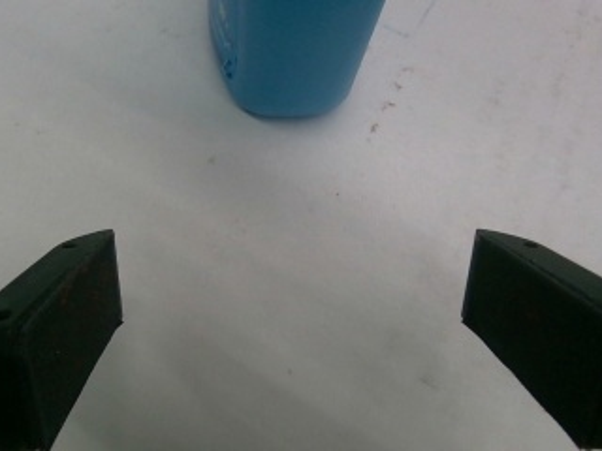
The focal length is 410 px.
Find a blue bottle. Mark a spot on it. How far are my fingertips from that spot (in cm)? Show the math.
Where the fingertips would meet: at (287, 248), depth ≈ 11.2 cm
Blue bottle: at (290, 42), depth ≈ 10.8 cm
Forward = object depth - fingertip depth = 10.8 - 11.2 = -0.4 cm
Right of the fingertips ≈ 0.1 cm
Down from the fingertips ≈ -5.5 cm
Straight-line distance = sqrt(forward^2 + right^2 + down^2) = sqrt((-0.4)^2 + 0.1^2 + (-5.5)^2) = 5.5 cm
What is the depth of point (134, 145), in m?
0.136
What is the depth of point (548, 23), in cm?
16.3
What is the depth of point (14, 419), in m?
0.061
